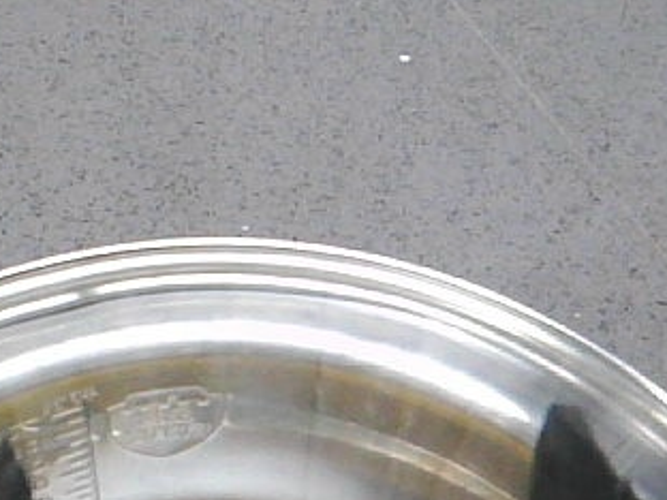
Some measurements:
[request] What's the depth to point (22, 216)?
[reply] ~41.1 cm
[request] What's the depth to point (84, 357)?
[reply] ~22.5 cm
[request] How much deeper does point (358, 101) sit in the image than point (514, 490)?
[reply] ~24.7 cm
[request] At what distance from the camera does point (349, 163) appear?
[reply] ~45.2 cm
